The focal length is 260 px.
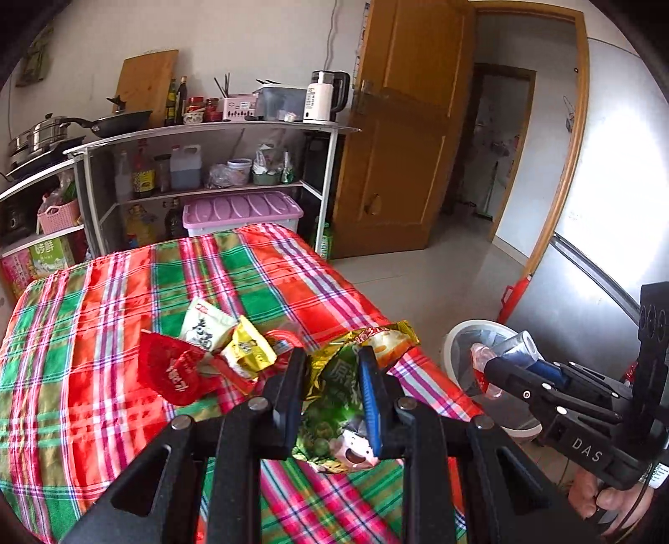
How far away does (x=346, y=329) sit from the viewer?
29.5 cm

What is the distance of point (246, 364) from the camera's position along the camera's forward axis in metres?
0.217

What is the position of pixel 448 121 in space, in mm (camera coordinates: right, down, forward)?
(694, -986, 1181)

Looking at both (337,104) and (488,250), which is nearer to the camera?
(337,104)

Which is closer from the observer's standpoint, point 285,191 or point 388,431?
point 388,431

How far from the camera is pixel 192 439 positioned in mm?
61

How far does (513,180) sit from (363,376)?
2728 mm

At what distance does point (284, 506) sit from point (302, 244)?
15.58 inches

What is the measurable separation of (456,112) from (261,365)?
168.3 centimetres

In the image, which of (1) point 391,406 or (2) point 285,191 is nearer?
(1) point 391,406

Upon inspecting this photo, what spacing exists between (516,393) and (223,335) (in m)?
0.243

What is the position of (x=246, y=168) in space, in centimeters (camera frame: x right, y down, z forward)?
(-41.2, -58.0, 110.6)

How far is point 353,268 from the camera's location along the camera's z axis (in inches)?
55.08

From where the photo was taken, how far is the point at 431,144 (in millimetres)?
1242

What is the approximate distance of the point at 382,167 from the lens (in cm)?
122.3

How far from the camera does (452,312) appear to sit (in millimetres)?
1234

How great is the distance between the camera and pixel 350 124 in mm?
1011

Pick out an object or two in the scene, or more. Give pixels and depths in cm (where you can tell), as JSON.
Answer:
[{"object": "lilac-lidded box", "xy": [243, 209], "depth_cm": 104.5}, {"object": "plaid cloth", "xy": [96, 377]}, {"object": "white bin", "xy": [464, 335], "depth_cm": 41.3}, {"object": "bottle", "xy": [502, 352], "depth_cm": 15.1}, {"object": "wooden door", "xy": [402, 159], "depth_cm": 123.5}]
